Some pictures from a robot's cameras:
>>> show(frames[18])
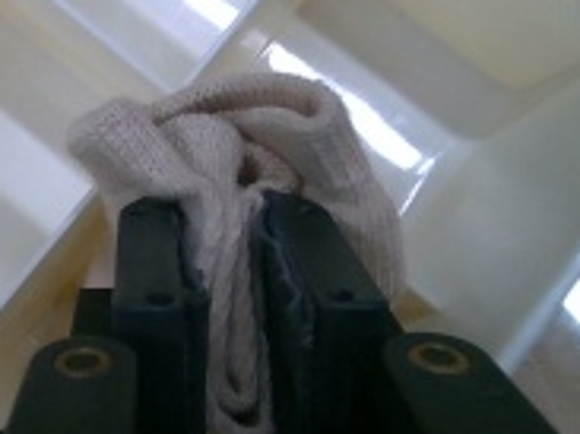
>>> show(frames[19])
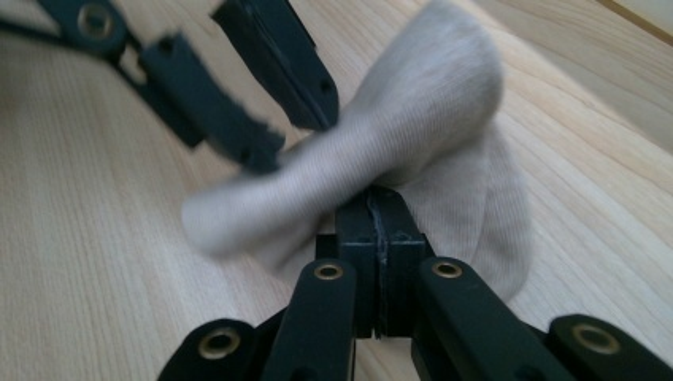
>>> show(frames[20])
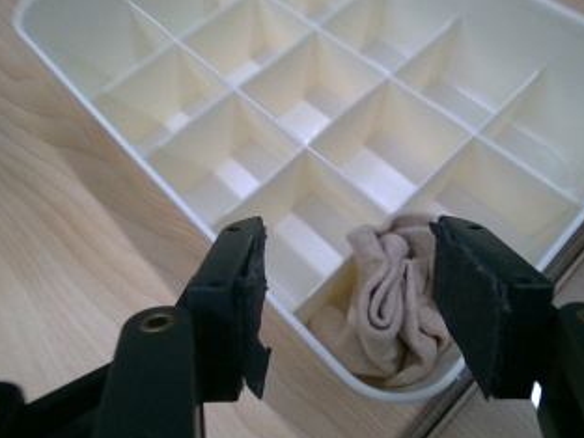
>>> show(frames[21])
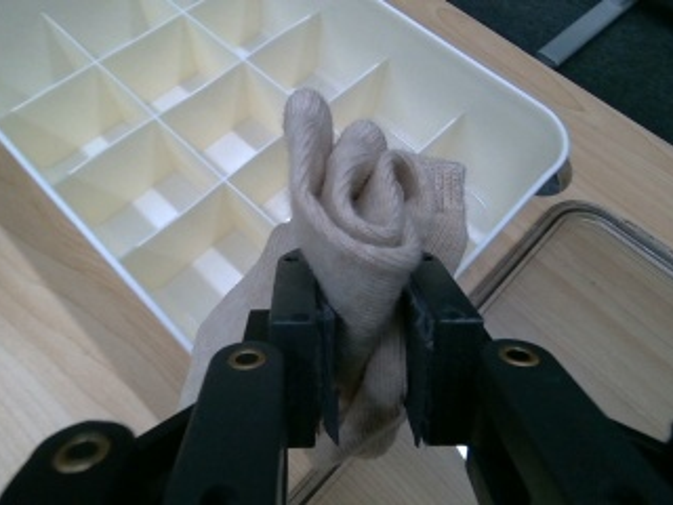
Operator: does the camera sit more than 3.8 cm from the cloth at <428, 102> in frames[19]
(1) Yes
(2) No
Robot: (1)
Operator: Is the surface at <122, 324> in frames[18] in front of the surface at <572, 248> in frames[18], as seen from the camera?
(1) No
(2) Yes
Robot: (2)
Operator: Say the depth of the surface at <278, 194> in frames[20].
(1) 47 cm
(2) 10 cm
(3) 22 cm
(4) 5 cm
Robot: (3)
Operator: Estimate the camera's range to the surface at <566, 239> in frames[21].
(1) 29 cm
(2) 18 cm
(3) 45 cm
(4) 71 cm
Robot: (1)
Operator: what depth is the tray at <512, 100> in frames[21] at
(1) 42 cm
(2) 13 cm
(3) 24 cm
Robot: (3)
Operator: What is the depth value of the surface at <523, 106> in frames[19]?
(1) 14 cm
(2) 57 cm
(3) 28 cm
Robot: (1)
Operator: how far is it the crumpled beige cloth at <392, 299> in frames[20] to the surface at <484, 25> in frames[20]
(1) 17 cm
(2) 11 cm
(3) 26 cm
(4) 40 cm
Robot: (1)
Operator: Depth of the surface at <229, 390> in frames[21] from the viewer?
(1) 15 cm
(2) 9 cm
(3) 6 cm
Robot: (3)
